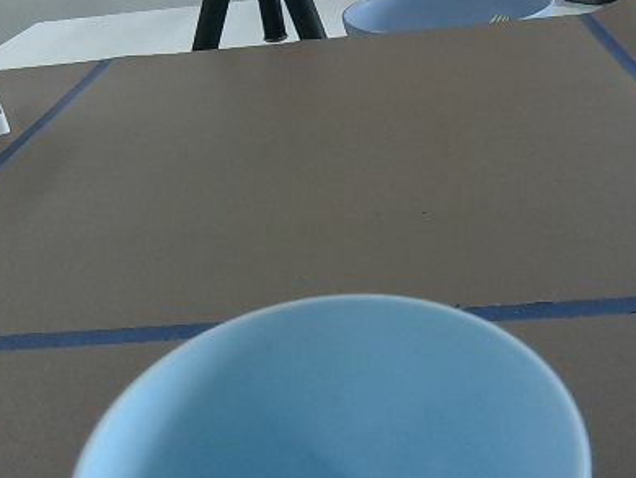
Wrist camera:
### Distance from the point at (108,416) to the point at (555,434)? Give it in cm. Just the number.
7.5

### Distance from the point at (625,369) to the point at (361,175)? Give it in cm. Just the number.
18.8

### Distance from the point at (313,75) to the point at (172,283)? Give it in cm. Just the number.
27.0

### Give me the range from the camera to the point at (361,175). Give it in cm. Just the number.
39.9

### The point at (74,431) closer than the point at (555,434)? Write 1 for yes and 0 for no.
0

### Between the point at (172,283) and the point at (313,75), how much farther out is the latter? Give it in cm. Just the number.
22.5

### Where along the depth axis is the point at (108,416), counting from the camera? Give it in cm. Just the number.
13.0

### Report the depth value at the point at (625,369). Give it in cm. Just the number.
24.5

